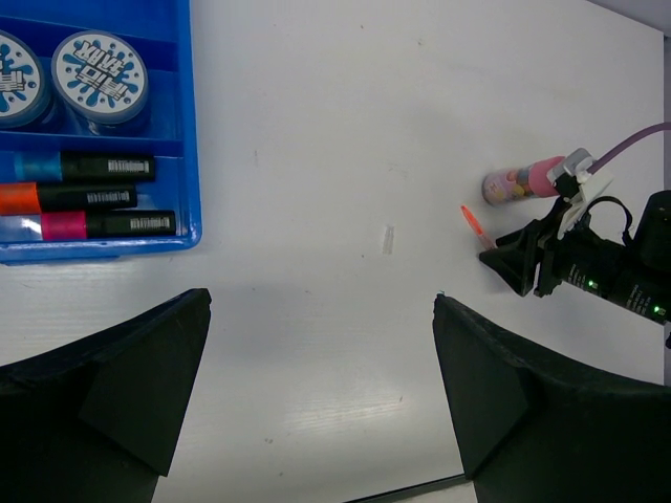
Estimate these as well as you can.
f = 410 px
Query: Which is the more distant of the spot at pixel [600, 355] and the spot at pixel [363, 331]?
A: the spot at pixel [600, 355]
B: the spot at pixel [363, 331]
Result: A: the spot at pixel [600, 355]
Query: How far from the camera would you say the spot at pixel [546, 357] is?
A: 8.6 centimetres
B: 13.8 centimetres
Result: A: 8.6 centimetres
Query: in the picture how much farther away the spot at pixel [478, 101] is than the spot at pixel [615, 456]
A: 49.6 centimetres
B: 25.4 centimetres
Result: A: 49.6 centimetres
